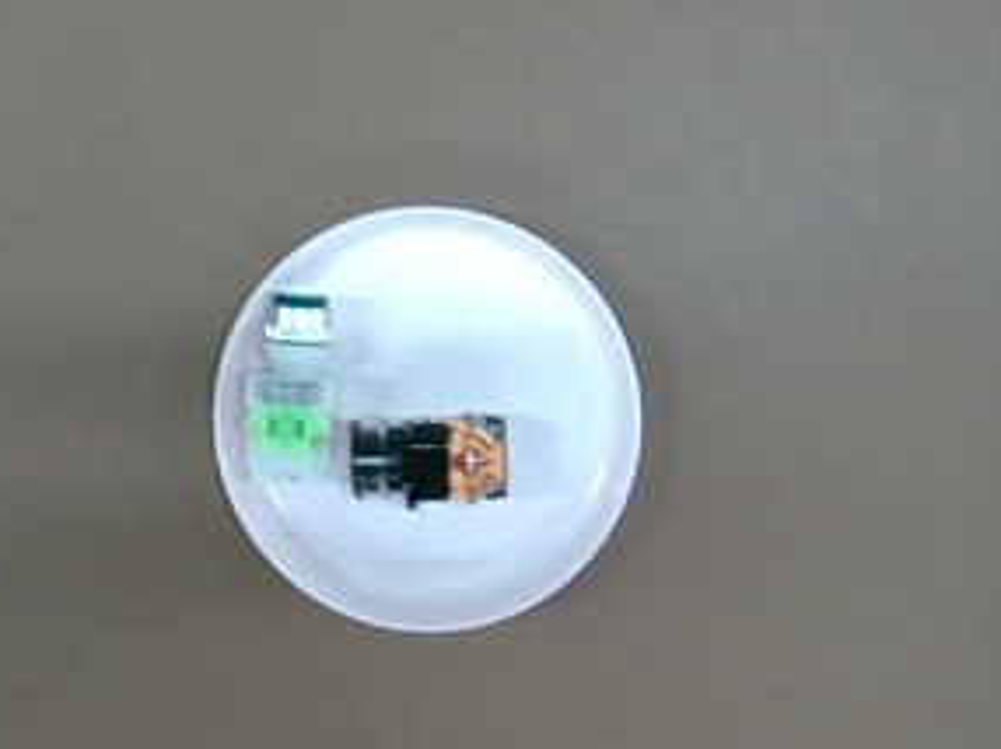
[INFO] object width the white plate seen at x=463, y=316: 18 cm
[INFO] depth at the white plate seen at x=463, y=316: 60 cm
